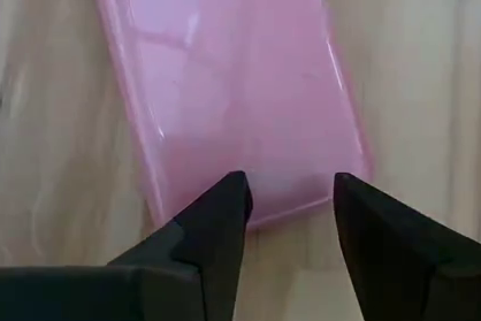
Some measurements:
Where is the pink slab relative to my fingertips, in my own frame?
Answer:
Roughly 1.7 centimeters left, 2.8 centimeters up and 1.0 centimeters forward.
